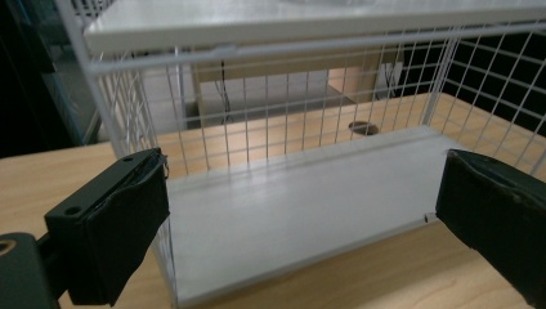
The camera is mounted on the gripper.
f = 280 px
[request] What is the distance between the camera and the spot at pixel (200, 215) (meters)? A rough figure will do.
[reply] Around 0.28 m.
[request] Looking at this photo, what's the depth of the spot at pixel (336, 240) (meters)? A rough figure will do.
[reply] 0.26 m from the camera.
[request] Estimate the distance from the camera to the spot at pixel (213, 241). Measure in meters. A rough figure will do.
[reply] Its depth is about 0.26 m.
